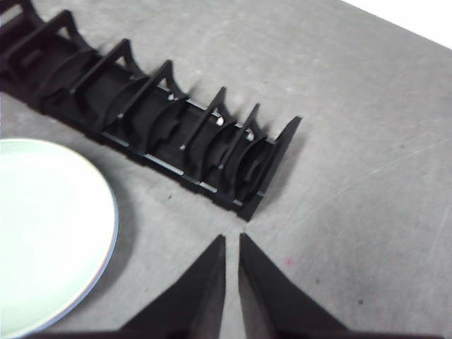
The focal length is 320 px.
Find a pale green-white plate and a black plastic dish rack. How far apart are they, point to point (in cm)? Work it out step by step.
Pale green-white plate: pixel (58, 211), depth: about 35.0 cm
Black plastic dish rack: pixel (224, 159), depth: about 32.9 cm
Offset across the image: about 19.0 cm
Depth offset = 35.0 - 32.9 = 2.1 cm
Straight-line distance = sqrt(offset across the image^2 + depth offset^2) = sqrt(19.0^2 + 2.1^2) = 19.1 cm
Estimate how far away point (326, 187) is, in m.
0.423
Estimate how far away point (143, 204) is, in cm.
37.2
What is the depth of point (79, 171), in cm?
35.9
